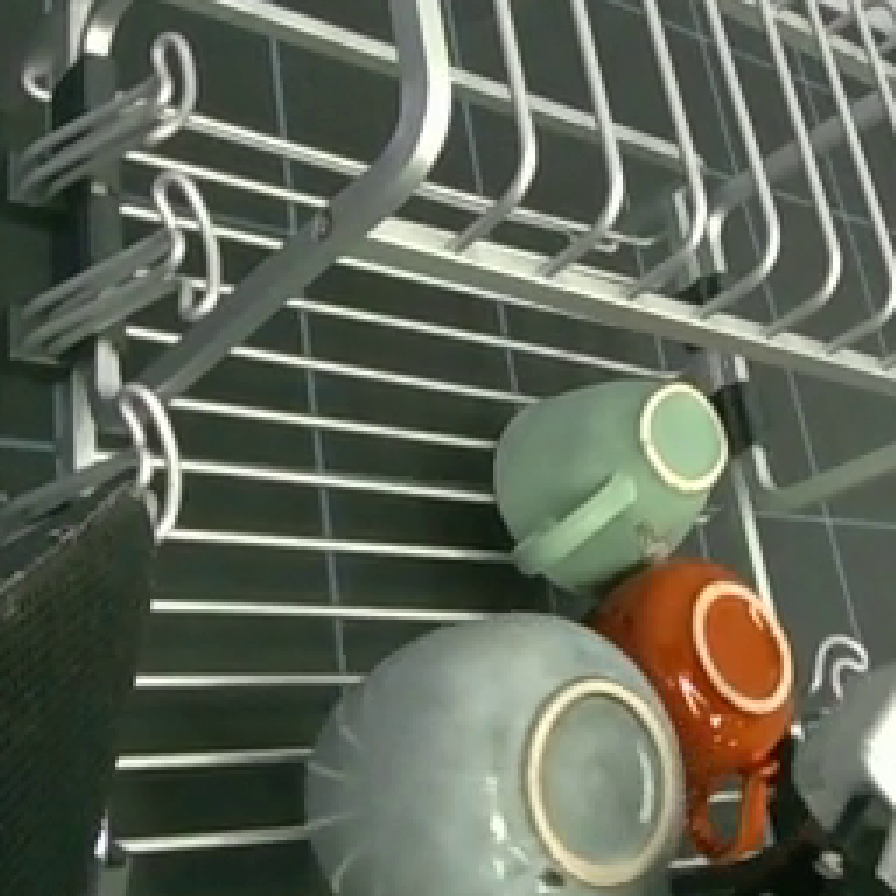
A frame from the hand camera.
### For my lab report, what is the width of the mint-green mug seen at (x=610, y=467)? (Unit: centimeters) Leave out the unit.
9.1

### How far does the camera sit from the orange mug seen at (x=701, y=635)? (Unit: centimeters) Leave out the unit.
48.9

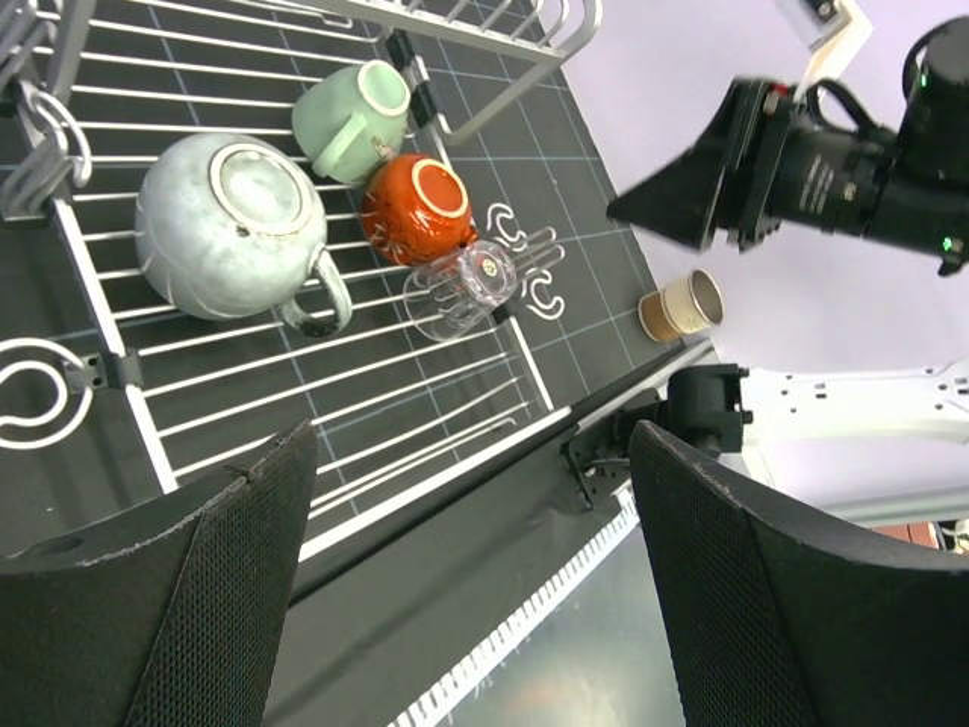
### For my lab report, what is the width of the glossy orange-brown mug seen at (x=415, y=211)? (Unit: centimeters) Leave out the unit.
8.4

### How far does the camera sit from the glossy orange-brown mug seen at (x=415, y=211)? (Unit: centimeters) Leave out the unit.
42.3

